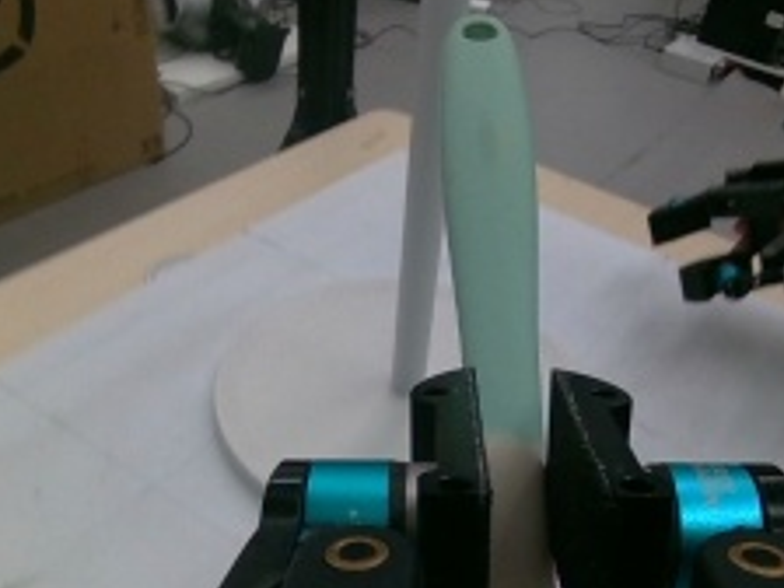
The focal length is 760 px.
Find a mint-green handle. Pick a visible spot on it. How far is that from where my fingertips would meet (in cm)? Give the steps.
Where the fingertips would meet: pixel (505, 449), depth ≈ 11.4 cm
Mint-green handle: pixel (488, 187), depth ≈ 12.7 cm
Ahead = object depth - fingertip depth = 12.7 - 11.4 = 1.3 cm
Right of the fingertips ≈ -0.2 cm
Down from the fingertips ≈ -4.3 cm
Straight-line distance = √(ahead² + right² + down²) = √(1.3² + (-0.2)² + (-4.3)²) = 4.5 cm
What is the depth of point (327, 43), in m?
1.388
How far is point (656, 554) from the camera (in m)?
0.079
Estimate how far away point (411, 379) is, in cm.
41.8
